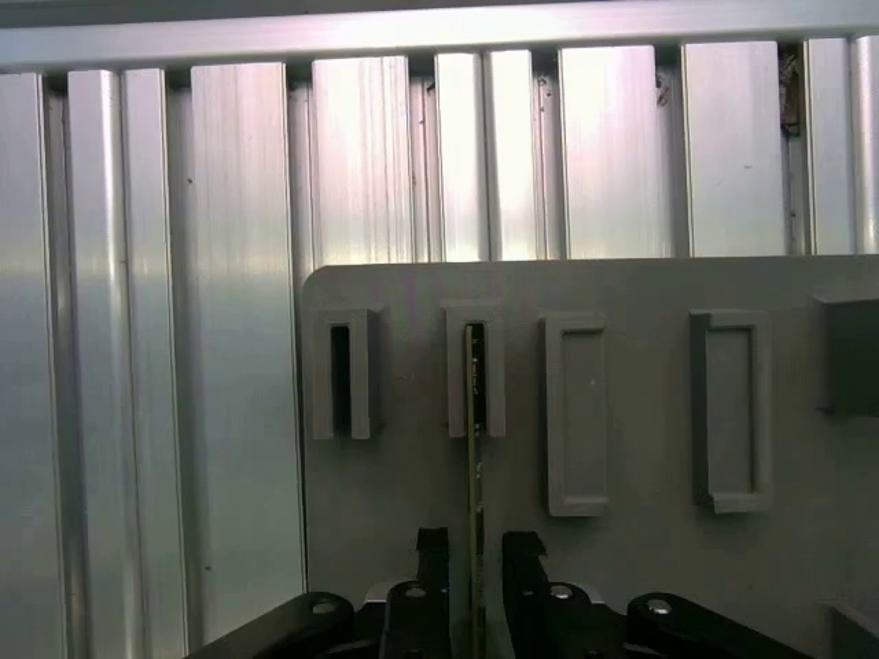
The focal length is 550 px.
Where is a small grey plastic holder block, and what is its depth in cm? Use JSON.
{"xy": [731, 342], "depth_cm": 15.8}
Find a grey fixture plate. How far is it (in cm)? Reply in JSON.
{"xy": [764, 563], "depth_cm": 16.7}
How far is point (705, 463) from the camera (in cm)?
16.0
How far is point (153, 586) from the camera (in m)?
0.176
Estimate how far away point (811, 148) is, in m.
0.173
